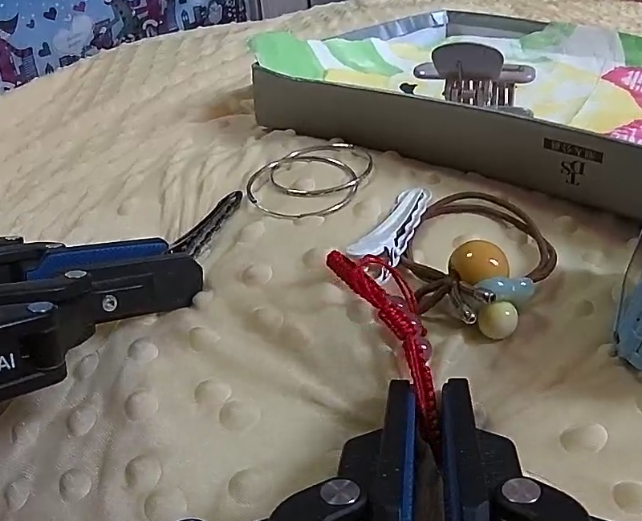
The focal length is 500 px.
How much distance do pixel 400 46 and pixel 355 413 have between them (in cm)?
33.3

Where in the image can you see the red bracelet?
(392, 306)

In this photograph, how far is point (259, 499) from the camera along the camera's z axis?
0.329ft

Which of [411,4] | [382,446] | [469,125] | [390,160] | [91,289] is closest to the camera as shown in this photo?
[382,446]

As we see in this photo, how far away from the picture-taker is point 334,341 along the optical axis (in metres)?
0.135

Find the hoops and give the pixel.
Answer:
(307, 182)

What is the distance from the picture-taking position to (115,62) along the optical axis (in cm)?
40.4

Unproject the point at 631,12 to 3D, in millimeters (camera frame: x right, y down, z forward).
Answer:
(485, -418, 613)

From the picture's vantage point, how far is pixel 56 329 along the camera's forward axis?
0.356 ft

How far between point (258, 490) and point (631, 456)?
8.5cm

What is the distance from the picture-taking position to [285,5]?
1.397 m

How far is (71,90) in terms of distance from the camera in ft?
1.218

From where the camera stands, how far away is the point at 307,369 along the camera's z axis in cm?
13.0

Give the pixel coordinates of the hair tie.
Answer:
(479, 249)

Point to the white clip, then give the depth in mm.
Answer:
(392, 230), 168 mm

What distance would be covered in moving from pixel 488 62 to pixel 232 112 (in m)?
0.162

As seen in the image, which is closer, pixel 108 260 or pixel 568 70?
pixel 108 260

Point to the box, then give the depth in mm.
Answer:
[496, 146], 183 mm

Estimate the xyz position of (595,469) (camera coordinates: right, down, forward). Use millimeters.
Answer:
(59, 47, 89)

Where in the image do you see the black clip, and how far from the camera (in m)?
(215, 222), 0.184 m

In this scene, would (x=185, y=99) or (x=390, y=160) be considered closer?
(x=390, y=160)

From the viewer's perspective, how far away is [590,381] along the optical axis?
11.0cm

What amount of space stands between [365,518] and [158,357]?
8.7 cm
